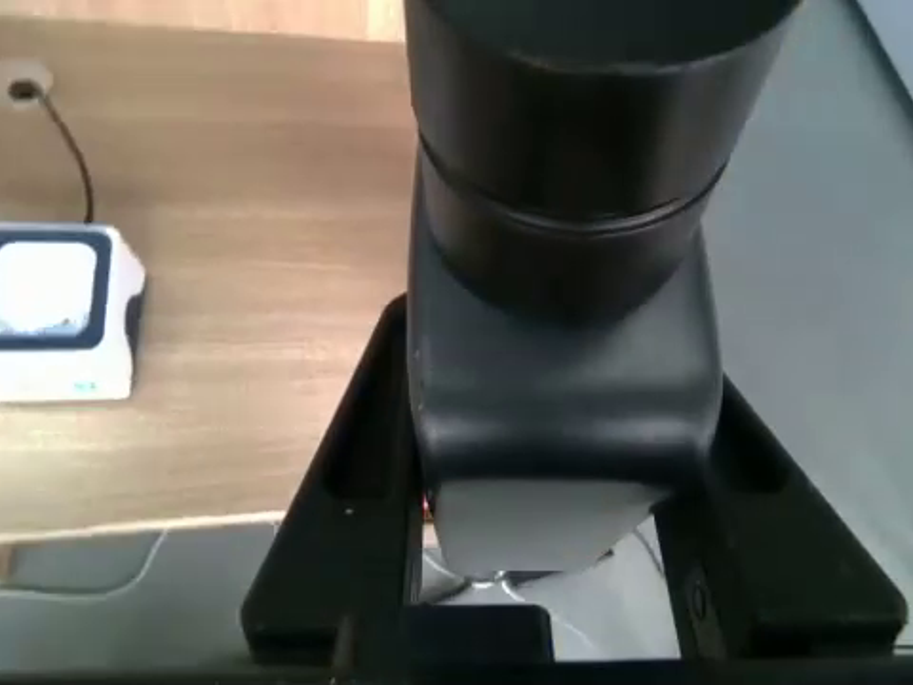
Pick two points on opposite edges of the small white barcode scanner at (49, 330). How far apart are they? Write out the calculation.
Real size ≈ 13.3 cm
Edge pixels: (46, 401), (55, 222)
Apparent size = sqrt((55 - 46)^2 + (401 - 222)^2) = 179 px
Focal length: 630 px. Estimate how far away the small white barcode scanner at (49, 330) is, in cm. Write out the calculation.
Depth = focal length * real size / apparent size = 630 * 13.3 / 179 = 46.8 cm
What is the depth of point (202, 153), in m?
0.56
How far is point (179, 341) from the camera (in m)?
0.50
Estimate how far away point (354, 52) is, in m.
0.63
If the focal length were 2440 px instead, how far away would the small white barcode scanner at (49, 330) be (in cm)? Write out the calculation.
Depth = focal length * real size / apparent size = 2440 * 13.3 / 179 = 181.3 cm
